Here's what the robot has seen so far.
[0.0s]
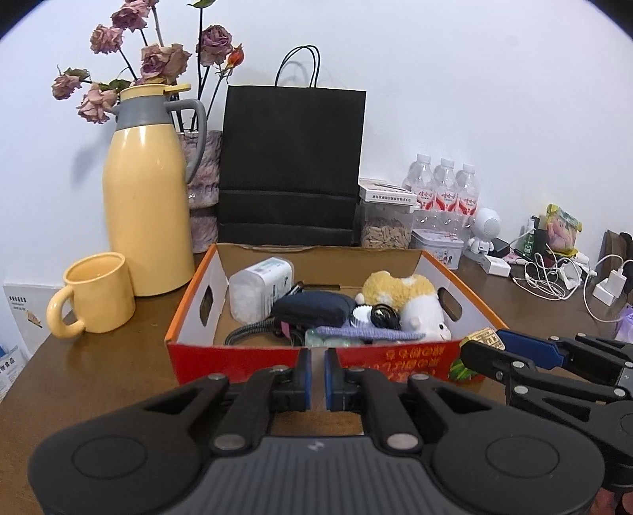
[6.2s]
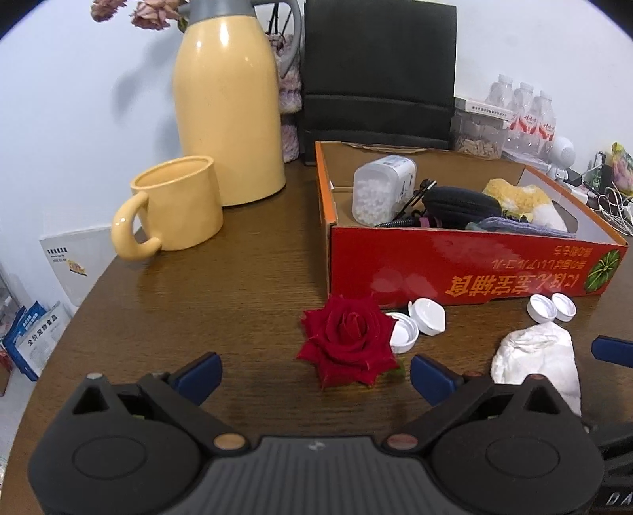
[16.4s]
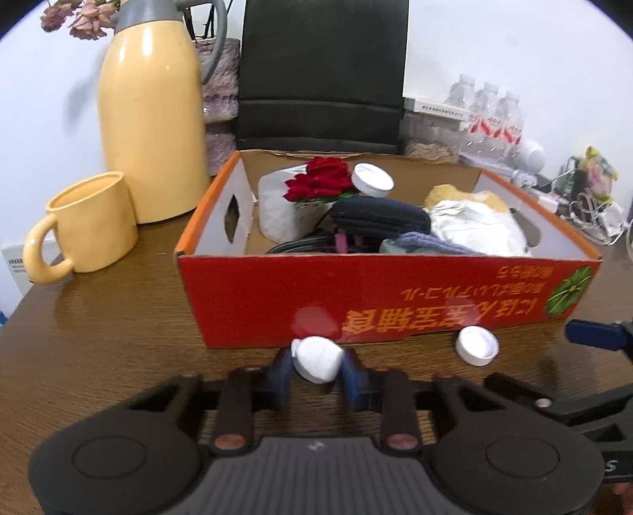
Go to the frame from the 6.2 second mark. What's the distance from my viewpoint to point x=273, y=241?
The depth is 29.4 centimeters.
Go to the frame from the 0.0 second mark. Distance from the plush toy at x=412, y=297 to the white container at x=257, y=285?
About 19.1 centimeters, straight-line.
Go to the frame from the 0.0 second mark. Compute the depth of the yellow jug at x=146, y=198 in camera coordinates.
It's about 33.9 centimeters away.
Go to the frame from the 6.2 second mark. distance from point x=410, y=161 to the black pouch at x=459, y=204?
They're about 11.7 centimeters apart.
